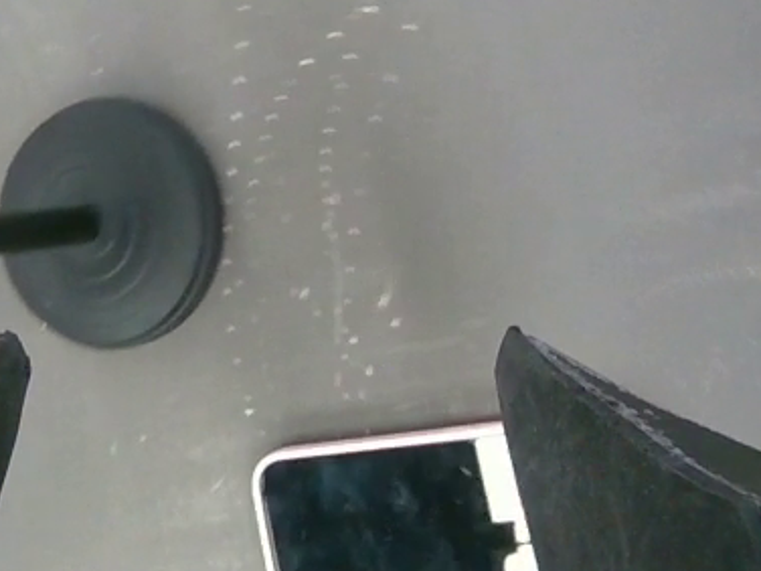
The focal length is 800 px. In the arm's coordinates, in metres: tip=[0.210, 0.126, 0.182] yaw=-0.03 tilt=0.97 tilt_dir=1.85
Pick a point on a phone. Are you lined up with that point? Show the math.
Phone: at (395, 535)
Going straight down, the gripper lands at: (446, 308)
Error right in the picture ≈ -0.017 m
Error up in the picture ≈ -0.088 m
Picture right, in the arm's axes = (cos(yaw), sin(yaw)) = (cos(-0.03), sin(-0.03)) = (1.000, -0.030)
Picture up, in the arm's axes = (-sin(yaw), cos(yaw)) = (0.030, 1.000)
Move = error right * picture right + error up * picture up = -0.017 * (1.000, -0.030) + (-0.088) * (0.030, 1.000) = (-0.020, -0.087) m
Goal = tip + move = (0.210, 0.126) + (-0.020, -0.087) = (0.190, 0.039) m
Distance to move = sqrt((-0.020)^2 + (-0.087)^2) = 0.089 m
Lined up (within 0.02 m)? 0.089 >= 0.02, so no
